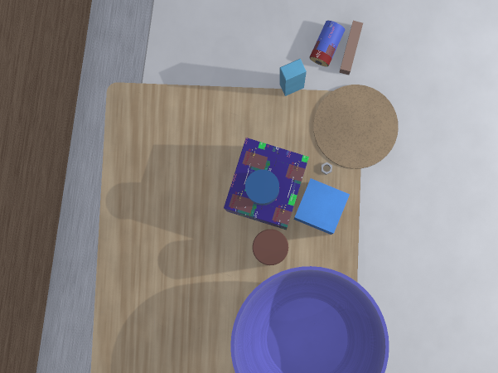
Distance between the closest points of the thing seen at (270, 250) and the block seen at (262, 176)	0.6 cm
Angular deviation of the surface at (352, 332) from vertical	39°
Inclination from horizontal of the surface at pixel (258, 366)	58°
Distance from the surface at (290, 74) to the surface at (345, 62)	10.3 cm
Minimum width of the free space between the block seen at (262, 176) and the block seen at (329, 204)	0.5 cm
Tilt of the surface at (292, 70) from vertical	89°
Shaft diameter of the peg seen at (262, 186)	3.8 cm
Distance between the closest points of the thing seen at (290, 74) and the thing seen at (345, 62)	4.8 cm
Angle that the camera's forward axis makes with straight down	6°
